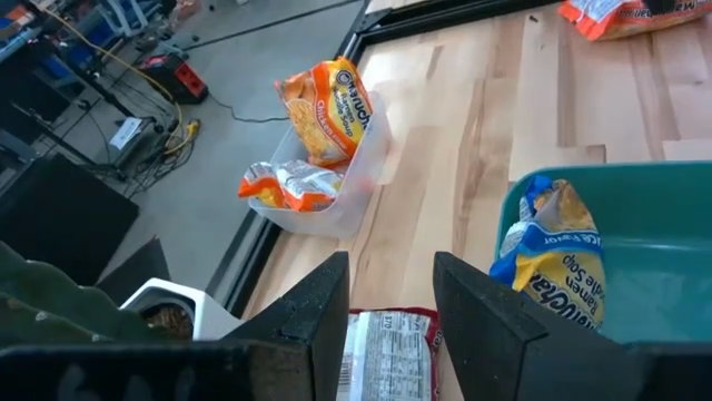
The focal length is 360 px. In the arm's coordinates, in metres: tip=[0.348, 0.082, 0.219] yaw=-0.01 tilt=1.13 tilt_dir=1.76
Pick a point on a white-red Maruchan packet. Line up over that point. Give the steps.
White-red Maruchan packet: pixel (384, 351)
Going straight down, the gripper lands: below the picture
Offset right in the picture: about -0.070 m
Offset up in the picture: about 0.047 m
Picture right, in the arm's axes = (cos(yaw), sin(yaw)) = (cos(-0.01), sin(-0.01)) = (1.000, -0.010)
Picture up, in the arm's axes = (-sin(yaw), cos(yaw)) = (0.010, 1.000)
Move = offset right * picture right + offset up * picture up = -0.070 * (1.000, -0.010) + 0.047 * (0.010, 1.000) = (-0.070, 0.048) m
New position = tip + move = (0.348, 0.082) + (-0.070, 0.048) = (0.278, 0.130) m
Distance to move = sqrt((-0.070)^2 + 0.048^2) = 0.085 m
Lined up already (within 0.02 m)? 0.085 >= 0.02, so no
